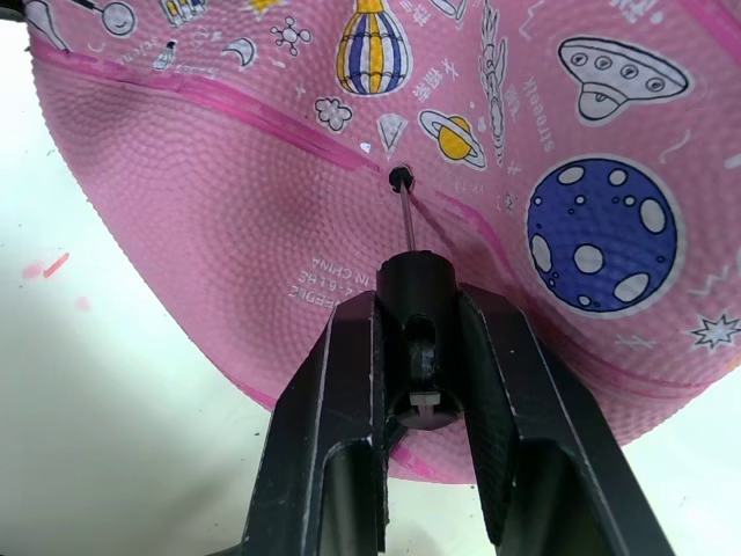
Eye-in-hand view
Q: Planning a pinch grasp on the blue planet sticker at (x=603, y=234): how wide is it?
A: 2.5 centimetres
